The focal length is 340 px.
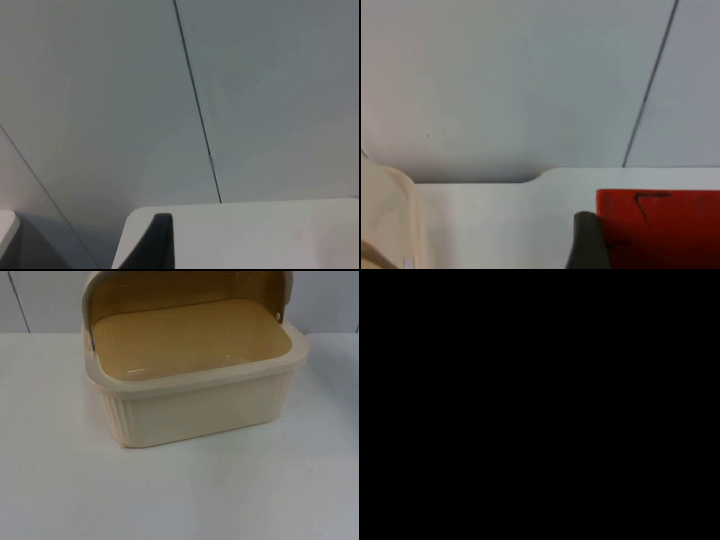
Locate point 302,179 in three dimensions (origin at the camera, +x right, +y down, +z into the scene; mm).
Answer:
(234, 75, 669)

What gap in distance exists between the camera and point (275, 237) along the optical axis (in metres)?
0.66

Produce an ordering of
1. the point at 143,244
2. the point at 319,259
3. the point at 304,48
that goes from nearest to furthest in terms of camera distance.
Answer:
the point at 143,244 < the point at 304,48 < the point at 319,259

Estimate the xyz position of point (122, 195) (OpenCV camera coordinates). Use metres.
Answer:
(-0.133, 0.124, 0.769)

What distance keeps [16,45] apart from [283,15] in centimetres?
40.3

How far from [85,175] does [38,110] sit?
0.18 metres

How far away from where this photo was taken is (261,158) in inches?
25.40

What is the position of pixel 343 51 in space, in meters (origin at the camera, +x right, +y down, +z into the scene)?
(0.229, -0.126, 0.489)

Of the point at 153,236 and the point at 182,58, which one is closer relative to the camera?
the point at 153,236

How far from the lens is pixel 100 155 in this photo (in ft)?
2.27

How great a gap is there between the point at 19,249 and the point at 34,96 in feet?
1.84

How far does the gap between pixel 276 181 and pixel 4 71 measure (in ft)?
1.74

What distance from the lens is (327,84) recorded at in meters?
0.53

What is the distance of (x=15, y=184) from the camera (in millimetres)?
782

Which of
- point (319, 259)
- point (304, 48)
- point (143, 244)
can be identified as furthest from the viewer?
point (319, 259)

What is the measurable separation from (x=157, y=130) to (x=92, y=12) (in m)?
0.23

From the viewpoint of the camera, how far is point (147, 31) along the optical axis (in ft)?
1.65

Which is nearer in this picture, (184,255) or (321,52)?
(321,52)

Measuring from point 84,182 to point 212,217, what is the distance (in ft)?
0.94

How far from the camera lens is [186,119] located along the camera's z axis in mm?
603

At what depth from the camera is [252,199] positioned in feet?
2.39

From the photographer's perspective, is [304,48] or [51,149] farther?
[51,149]

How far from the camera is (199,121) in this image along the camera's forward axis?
1.976 feet
